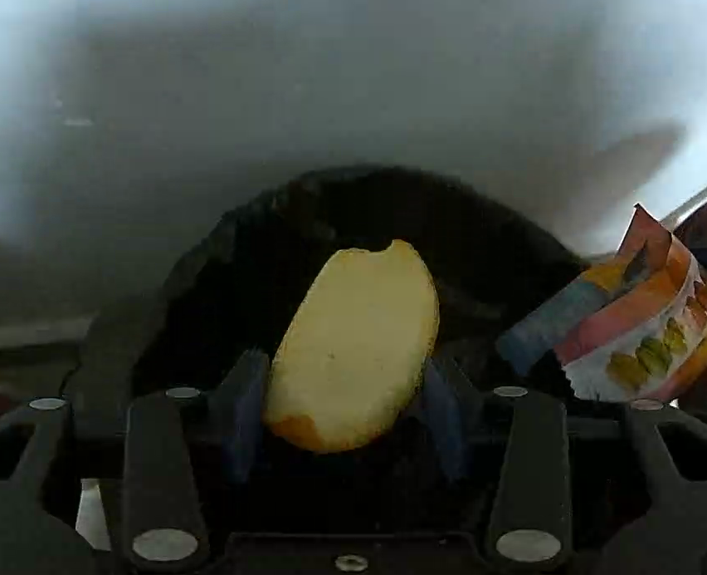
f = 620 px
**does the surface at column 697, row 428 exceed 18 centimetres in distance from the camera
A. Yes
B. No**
B

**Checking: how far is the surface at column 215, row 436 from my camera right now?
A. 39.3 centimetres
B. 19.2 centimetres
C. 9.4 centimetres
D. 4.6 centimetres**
C

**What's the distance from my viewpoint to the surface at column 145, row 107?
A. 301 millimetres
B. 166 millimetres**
A

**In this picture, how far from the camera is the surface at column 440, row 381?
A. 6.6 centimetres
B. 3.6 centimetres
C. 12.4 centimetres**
C

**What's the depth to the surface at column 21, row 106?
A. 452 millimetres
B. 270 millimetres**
B

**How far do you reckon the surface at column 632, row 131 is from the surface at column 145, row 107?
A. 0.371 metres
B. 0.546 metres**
A

